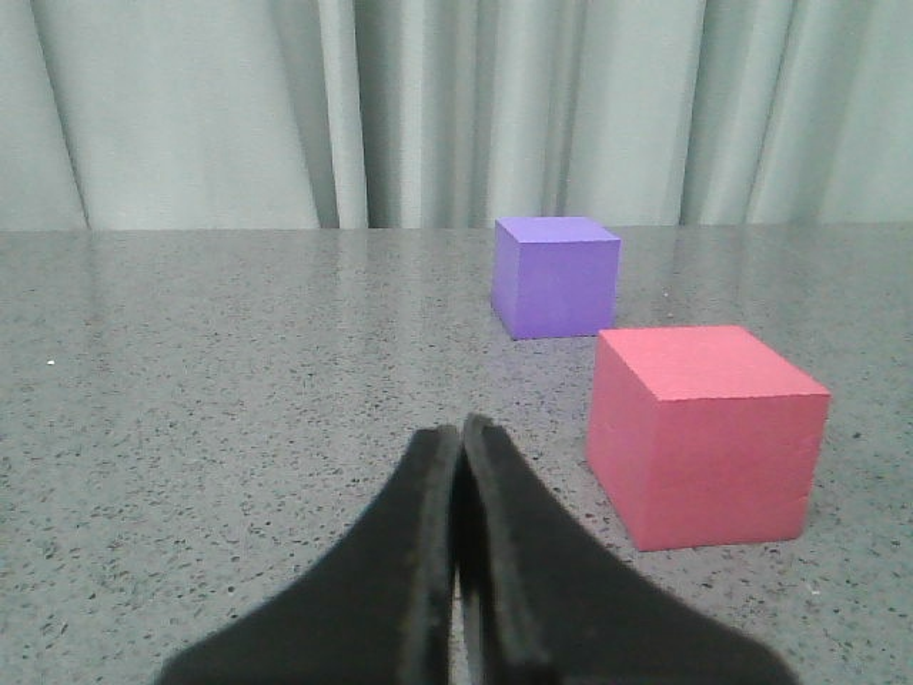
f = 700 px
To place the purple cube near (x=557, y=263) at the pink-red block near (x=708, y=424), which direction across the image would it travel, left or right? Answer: right
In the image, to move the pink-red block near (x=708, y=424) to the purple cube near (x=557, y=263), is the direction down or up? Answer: up
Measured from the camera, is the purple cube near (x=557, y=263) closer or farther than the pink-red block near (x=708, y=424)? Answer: farther
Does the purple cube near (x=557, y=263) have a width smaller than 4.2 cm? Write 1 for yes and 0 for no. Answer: 0
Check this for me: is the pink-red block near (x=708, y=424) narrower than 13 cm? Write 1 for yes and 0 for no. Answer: 1
